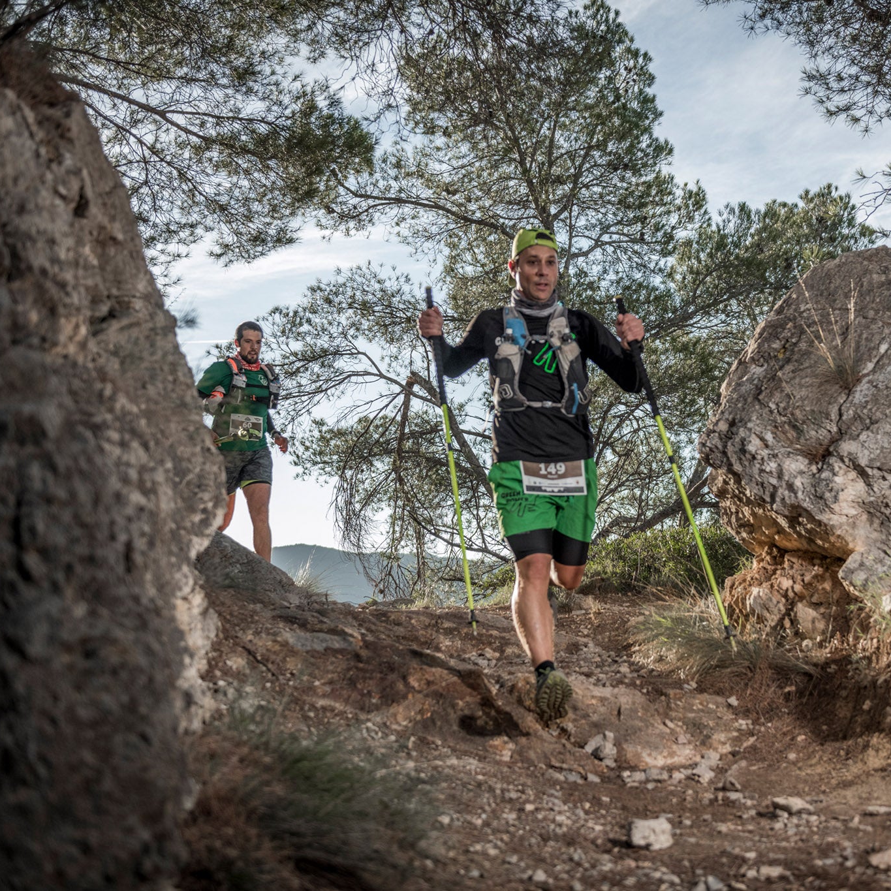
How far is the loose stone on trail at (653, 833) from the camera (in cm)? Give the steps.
Endpoints: (629, 834), (672, 834)
Real size ≈ 17.2 cm
Apparent size = 672 - 629 = 43 px
Focal length ≈ 890 px
Distance = focal length · real size / apparent size = 890 · 17.2 / 43 = 356.0 cm
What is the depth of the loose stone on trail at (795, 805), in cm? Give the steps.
Endpoints: (771, 805), (812, 806)
Real size ≈ 18.7 cm
Apparent size = √((812 - 771)² + (806 - 805)²) = 41 px
Distance = focal length · real size / apparent size = 890 · 18.7 / 41 = 405.9 cm
